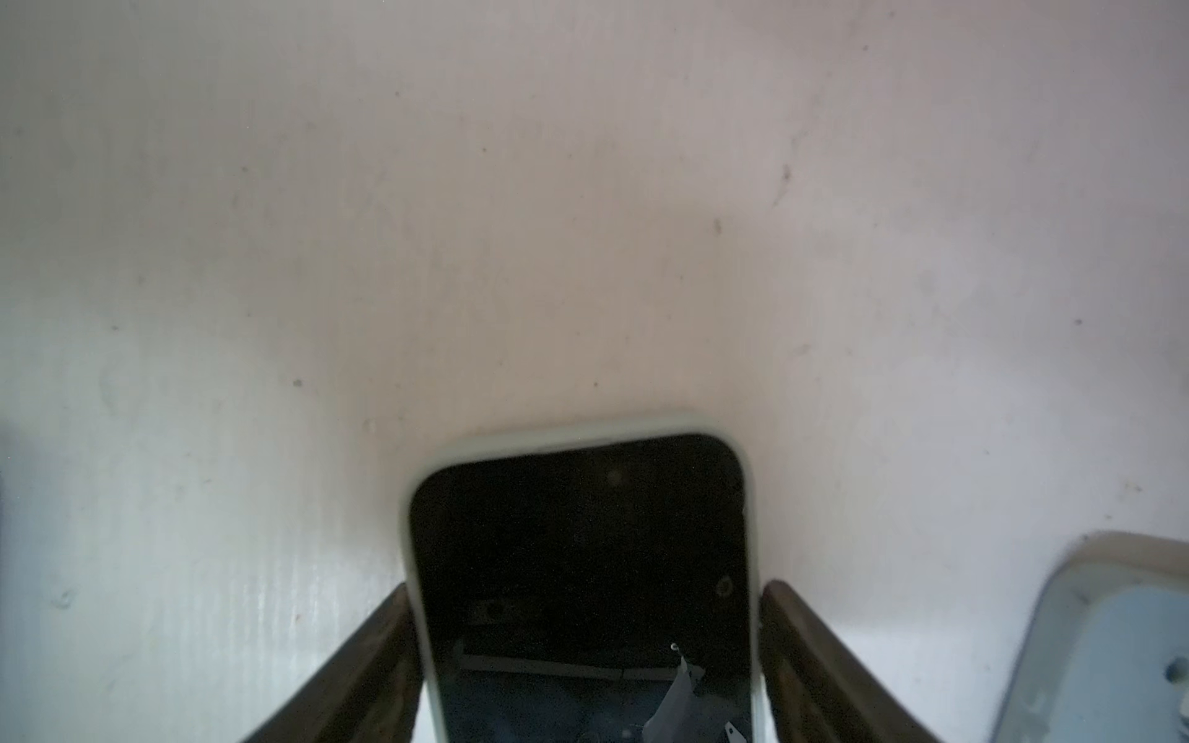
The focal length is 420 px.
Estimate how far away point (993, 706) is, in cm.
11.1
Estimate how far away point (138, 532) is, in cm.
9.0
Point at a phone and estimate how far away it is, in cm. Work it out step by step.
Pixel: (584, 584)
Edge pixels: (410, 602), (757, 575)
Apparent size = sqrt((757 - 410)^2 + (602 - 575)^2) = 348 px
True size: about 7.4 cm
Depth = focal length * true size / apparent size = 420 * 7.4 / 348 = 8.9 cm
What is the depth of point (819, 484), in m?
0.099
